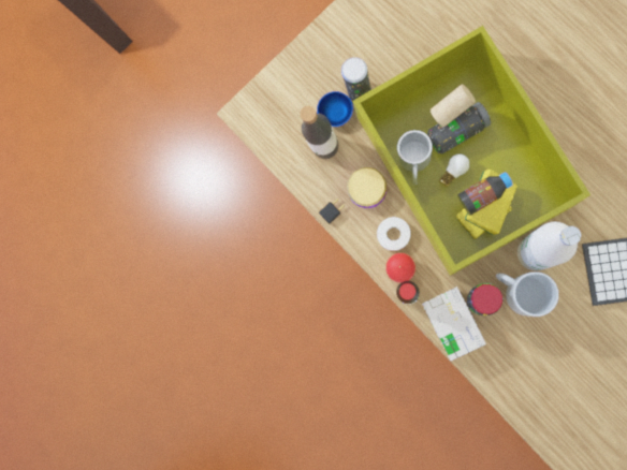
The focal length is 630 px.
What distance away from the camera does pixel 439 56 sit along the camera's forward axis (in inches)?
49.37

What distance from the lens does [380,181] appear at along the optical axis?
132.8 cm

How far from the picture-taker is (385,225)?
4.367ft

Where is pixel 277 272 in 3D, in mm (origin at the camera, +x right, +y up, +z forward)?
(-123, -128, 2167)

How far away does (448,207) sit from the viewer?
1.33 meters

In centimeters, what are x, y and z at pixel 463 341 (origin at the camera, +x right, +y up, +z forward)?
(30.2, -21.5, 124.4)

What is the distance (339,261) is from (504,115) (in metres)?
0.93

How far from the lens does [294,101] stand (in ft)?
4.65

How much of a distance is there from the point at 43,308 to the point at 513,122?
177.2 cm

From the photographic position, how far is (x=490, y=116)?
1.34 m

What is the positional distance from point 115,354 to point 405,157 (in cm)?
138.2

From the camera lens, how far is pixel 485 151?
1331 mm

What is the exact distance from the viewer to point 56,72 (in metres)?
2.40

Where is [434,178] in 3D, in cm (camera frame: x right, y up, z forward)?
(26.1, 12.2, 134.2)

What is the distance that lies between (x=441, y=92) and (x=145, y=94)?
1.33 m

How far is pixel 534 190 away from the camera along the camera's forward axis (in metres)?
1.30
